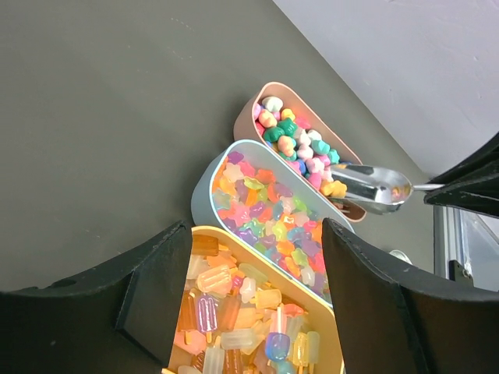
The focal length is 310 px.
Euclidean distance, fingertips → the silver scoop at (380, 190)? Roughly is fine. Around 24 centimeters, I'd say.
